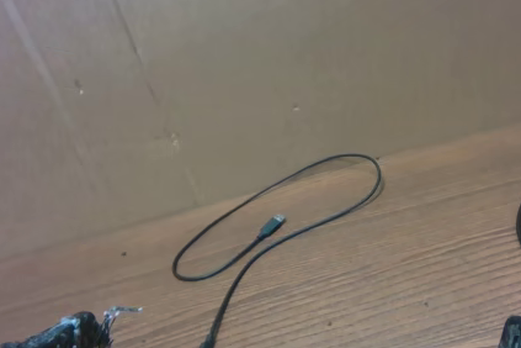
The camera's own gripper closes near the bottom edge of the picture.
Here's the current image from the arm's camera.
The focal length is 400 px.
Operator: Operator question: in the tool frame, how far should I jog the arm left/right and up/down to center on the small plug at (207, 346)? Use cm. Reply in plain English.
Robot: Move 9.1 centimeters left and 20.7 centimeters down.
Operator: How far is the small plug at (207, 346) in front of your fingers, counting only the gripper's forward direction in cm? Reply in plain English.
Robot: 19.6 centimeters along the approach axis.
